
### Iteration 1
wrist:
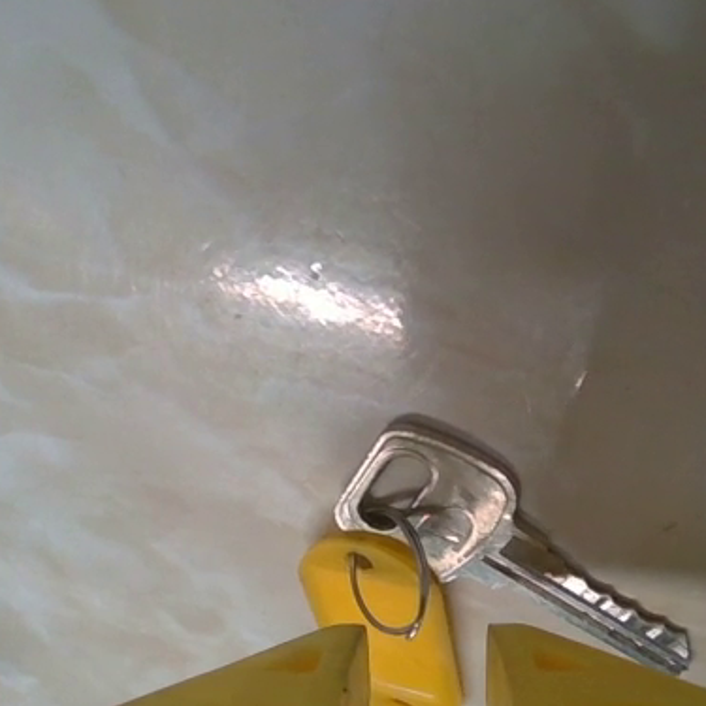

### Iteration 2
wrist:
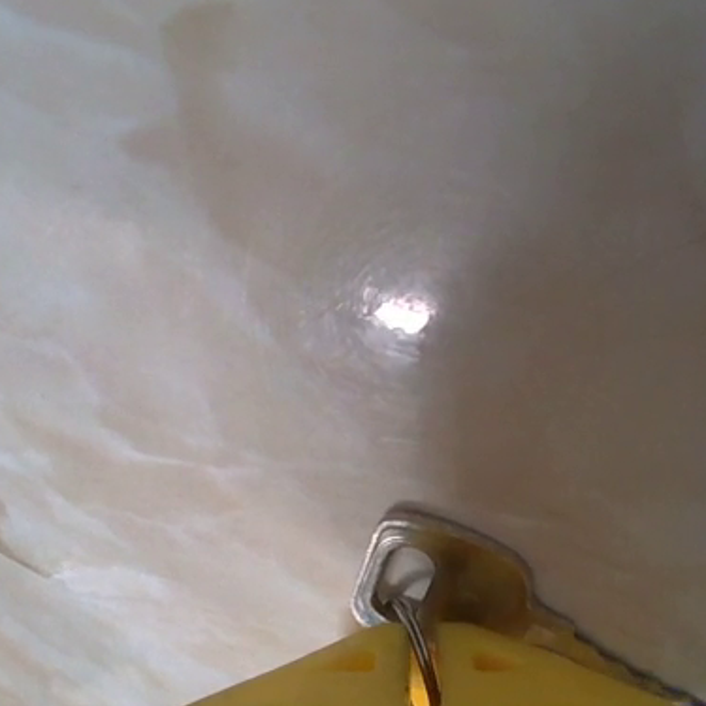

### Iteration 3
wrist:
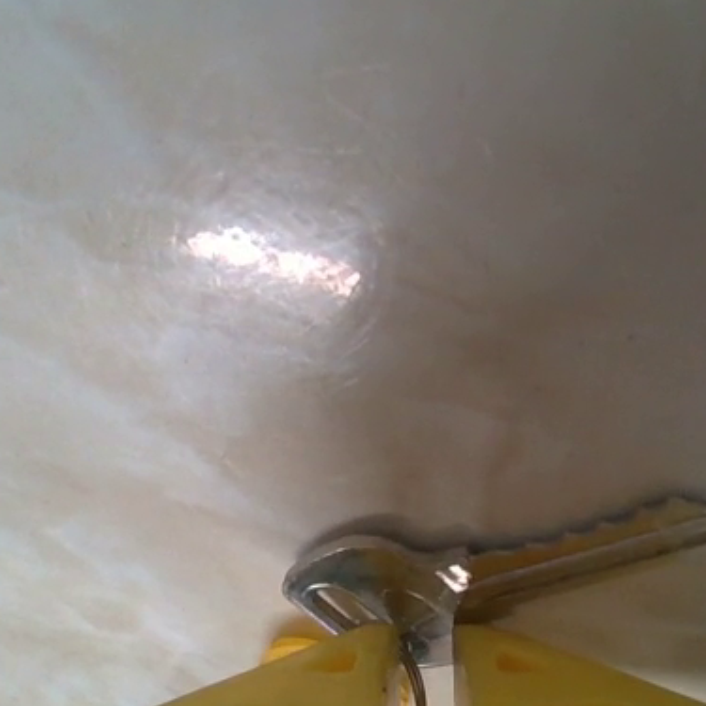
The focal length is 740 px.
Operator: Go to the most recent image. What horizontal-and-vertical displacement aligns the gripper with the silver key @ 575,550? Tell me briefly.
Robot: About 2 centimeters to the right and 2 centimeters up.
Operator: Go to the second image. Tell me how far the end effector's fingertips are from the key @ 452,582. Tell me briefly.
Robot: roughly 1 centimeter
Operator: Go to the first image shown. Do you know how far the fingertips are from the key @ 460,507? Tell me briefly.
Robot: approx 2 centimeters
